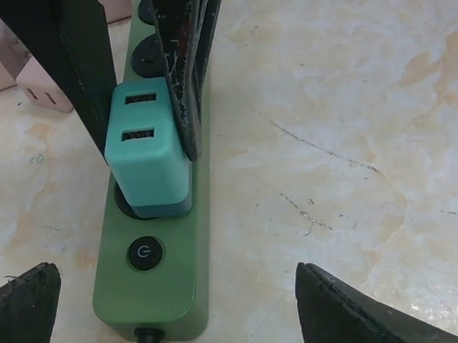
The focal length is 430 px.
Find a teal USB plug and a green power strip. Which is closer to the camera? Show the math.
Teal USB plug: at (149, 164), depth ≈ 15.6 cm
Green power strip: at (155, 298), depth ≈ 17.7 cm
Depths: 15.6 < 17.7
Answer: teal USB plug
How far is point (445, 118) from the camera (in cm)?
22.0
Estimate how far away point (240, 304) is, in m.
0.20
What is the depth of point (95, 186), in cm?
25.8
